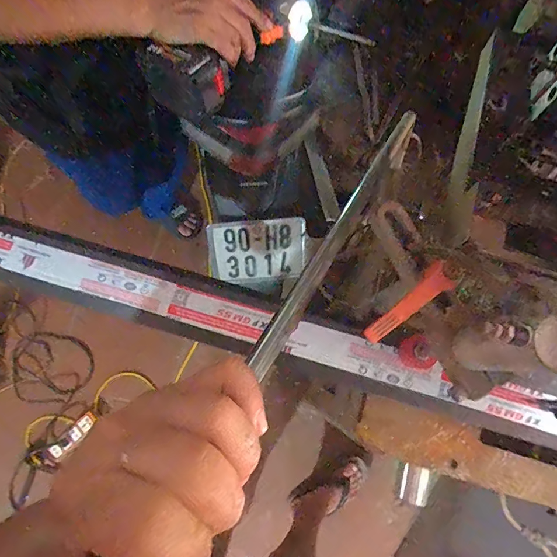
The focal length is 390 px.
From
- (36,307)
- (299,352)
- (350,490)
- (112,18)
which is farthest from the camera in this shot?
(36,307)

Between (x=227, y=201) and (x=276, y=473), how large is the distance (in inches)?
37.31

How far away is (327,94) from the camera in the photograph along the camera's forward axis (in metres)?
0.66

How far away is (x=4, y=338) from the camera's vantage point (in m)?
1.30

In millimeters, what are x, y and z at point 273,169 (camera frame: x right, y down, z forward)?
(-9, -197, 714)

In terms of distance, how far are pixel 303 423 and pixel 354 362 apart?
3.046 feet

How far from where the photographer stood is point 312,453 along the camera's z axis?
129.8 centimetres

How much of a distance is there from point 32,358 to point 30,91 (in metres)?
1.12

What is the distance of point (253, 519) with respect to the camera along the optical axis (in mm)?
1212

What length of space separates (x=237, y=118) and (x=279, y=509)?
1.14 metres

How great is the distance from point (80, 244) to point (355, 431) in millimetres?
450

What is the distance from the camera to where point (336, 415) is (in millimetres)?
522

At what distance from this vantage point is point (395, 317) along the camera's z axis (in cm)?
30.0

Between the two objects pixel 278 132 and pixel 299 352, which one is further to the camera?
pixel 278 132

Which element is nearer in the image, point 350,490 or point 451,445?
point 451,445

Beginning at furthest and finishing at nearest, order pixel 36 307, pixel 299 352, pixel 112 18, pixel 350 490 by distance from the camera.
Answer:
pixel 36 307 > pixel 350 490 > pixel 112 18 > pixel 299 352

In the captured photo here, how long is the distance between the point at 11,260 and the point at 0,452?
123.3 cm

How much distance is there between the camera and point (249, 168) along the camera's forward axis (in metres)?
0.70

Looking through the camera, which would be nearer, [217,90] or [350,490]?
[217,90]

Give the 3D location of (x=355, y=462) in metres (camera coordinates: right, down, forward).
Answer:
(0.245, 0.581, 1.248)

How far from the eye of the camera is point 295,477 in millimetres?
1266

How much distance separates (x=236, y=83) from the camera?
0.55 metres

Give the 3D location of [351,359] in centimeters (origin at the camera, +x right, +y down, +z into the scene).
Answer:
(9.1, 10.1, 49.1)
